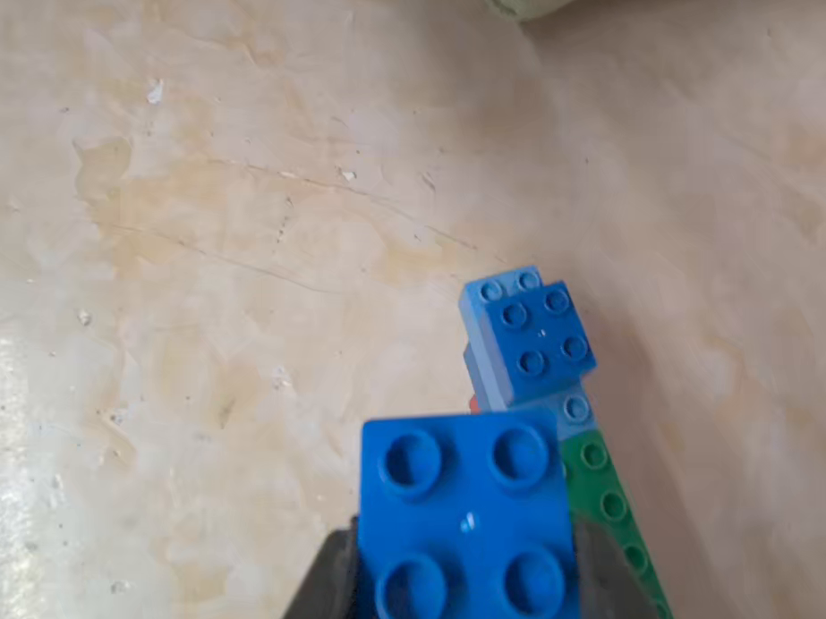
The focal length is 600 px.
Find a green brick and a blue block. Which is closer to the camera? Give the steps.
Green brick: pixel (591, 476), depth ≈ 21.1 cm
Blue block: pixel (465, 591), depth ≈ 8.7 cm
Compare the depths: 8.7 < 21.1
Closer: blue block
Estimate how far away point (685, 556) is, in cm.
27.9
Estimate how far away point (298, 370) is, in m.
0.290
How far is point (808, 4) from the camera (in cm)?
46.9
